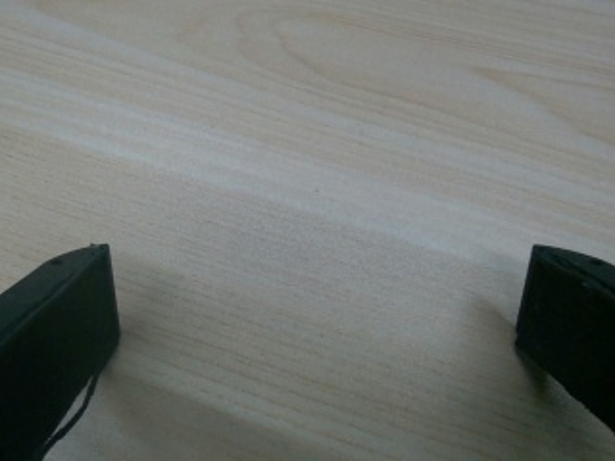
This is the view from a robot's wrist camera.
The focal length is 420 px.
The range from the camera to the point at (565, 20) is 15.8 centimeters.
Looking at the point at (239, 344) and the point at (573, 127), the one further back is the point at (573, 127).
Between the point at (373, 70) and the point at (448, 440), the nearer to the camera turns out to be the point at (448, 440).
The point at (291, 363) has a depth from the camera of 9.8 centimeters.
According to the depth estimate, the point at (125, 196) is 11.4 centimeters from the camera.
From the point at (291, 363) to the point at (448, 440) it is 3.8 centimeters.
